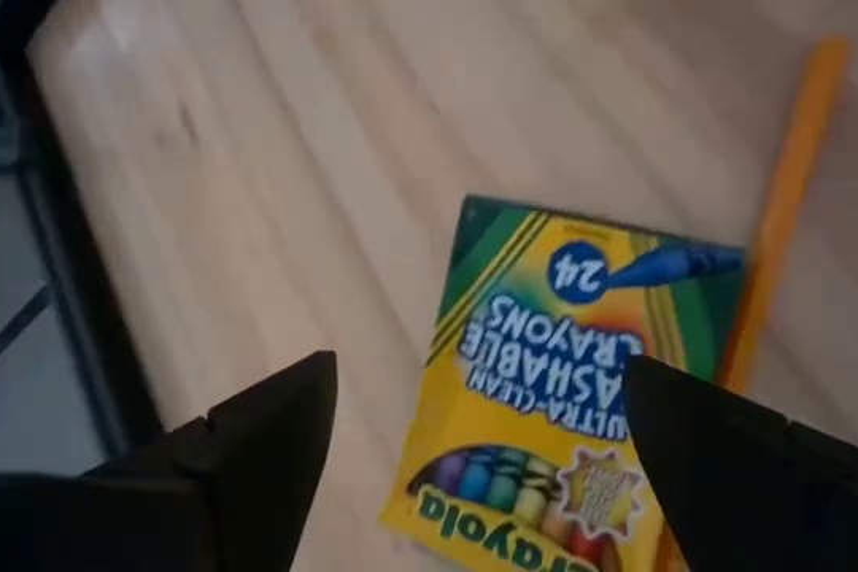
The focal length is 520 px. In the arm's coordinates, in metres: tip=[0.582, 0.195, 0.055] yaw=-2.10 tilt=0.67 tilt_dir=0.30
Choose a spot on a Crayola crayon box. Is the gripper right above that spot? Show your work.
Crayola crayon box: pixel (569, 394)
Spot straight below the gripper: (520, 376)
Error right in the picture ≈ 0.011 m
Error up in the picture ≈ -0.004 m
Picture right, in the arm's axes = (cos(yaw), sin(yaw)) = (cos(-2.10), sin(-2.10)) = (-0.505, -0.863)
Picture up, in the arm's axes = (-sin(yaw), cos(yaw)) = (0.863, -0.505)
Move = error right × picture right + error up × picture up = 0.011 × (-0.505, -0.863) + (-0.004) × (0.863, -0.505) = (-0.009, -0.007) m
Target = tip + move = (0.582, 0.195) + (-0.009, -0.007) = (0.573, 0.188) m
Length of the move = √((-0.009)² + (-0.007)²) = 0.011 m
Lined up (within 0.02 m)? 0.011 < 0.02, so yes
